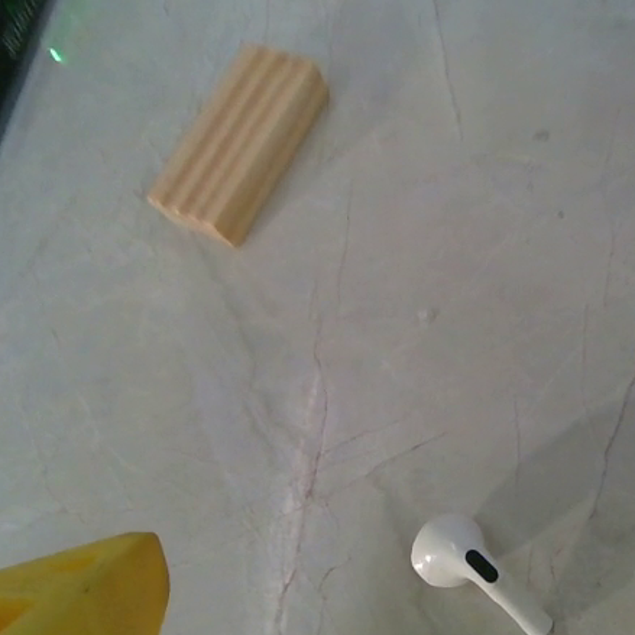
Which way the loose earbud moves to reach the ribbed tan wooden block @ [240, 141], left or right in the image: left.
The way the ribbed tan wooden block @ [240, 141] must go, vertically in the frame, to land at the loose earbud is down.
